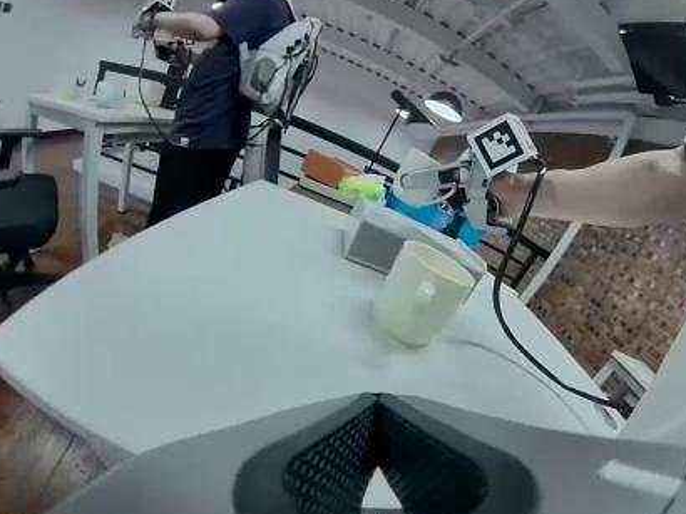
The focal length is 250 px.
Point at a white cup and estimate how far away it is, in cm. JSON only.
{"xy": [425, 287], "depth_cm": 22.8}
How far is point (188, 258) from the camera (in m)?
0.213
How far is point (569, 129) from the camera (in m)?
2.361
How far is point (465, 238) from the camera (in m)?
1.003
